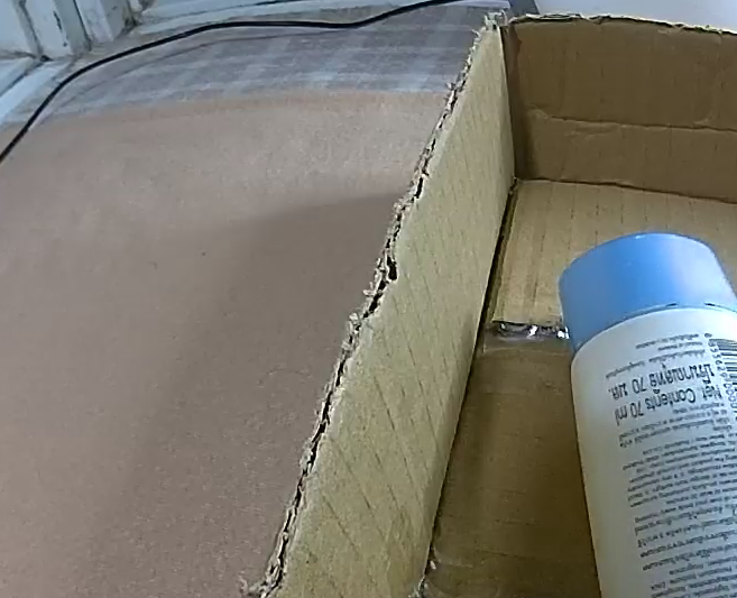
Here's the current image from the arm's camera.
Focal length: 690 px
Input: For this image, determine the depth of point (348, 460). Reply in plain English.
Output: Roughly 9.6 cm from the viewpoint.
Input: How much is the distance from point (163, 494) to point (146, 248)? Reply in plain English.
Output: About 11.4 cm.
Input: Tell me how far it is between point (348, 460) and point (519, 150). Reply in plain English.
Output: About 16.7 cm.
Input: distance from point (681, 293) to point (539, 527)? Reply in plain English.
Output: It comes to 6.0 cm.
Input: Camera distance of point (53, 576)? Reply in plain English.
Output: About 15.1 cm from the camera.
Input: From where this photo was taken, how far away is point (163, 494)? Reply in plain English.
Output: Looks like 16.5 cm.
